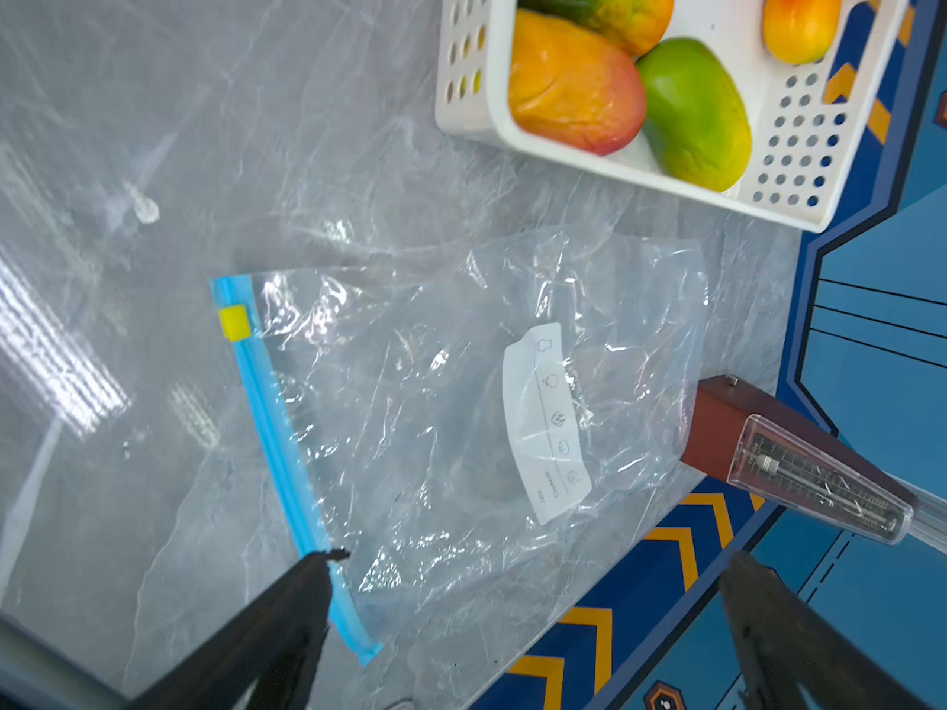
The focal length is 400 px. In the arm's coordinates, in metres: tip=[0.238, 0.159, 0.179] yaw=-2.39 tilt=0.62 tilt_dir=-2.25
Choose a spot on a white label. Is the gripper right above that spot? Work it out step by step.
White label: at (537, 393)
Spot straight below the gripper: (356, 345)
Error right in the image ~ 0.117 m
Error up in the image ~ -0.059 m
Image right, in the arm's axes = (cos(yaw), sin(yaw)) = (cos(-2.39), sin(-2.39)) = (-0.731, -0.683)
Image up, in the arm's axes = (-sin(yaw), cos(yaw)) = (0.683, -0.731)
Move = error right * image right + error up * image up = 0.117 * (-0.731, -0.683) + (-0.059) * (0.683, -0.731) = (-0.126, -0.037) m
Target = tip + move = (0.238, 0.159) + (-0.126, -0.037) = (0.112, 0.122) m
Length of the move = sqrt((-0.126)**2 + (-0.037)**2) = 0.131 m
Lined up (within 0.02 m)? 0.131 >= 0.02, so no
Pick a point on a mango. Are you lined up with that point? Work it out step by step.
Mango: at (699, 131)
Spot straight below the gripper: (356, 345)
Error right in the image ~ 0.217 m
Error up in the image ~ 0.108 m
Image right, in the arm's axes = (cos(yaw), sin(yaw)) = (cos(-2.39), sin(-2.39)) = (-0.731, -0.683)
Image up, in the arm's axes = (-sin(yaw), cos(yaw)) = (0.683, -0.731)
Move = error right * image right + error up * image up = 0.217 * (-0.731, -0.683) + 0.108 * (0.683, -0.731) = (-0.085, -0.227) m
Target = tip + move = (0.238, 0.159) + (-0.085, -0.227) = (0.153, -0.068) m
Length of the move = sqrt((-0.085)**2 + (-0.227)**2) = 0.242 m
Lined up (within 0.02 m)? 0.242 >= 0.02, so no
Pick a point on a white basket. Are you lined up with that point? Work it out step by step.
White basket: at (797, 134)
Spot straight below the gripper: (356, 345)
Error right in the image ~ 0.370 m
Error up in the image ~ 0.114 m
Image right, in the arm's axes = (cos(yaw), sin(yaw)) = (cos(-2.39), sin(-2.39)) = (-0.731, -0.683)
Image up, in the arm's axes = (-sin(yaw), cos(yaw)) = (0.683, -0.731)
Move = error right * image right + error up * image up = 0.370 * (-0.731, -0.683) + 0.114 * (0.683, -0.731) = (-0.193, -0.336) m
Target = tip + move = (0.238, 0.159) + (-0.193, -0.336) = (0.045, -0.177) m
Length of the move = sqrt((-0.193)**2 + (-0.336)**2) = 0.387 m
Lined up (within 0.02 m)? 0.387 >= 0.02, so no
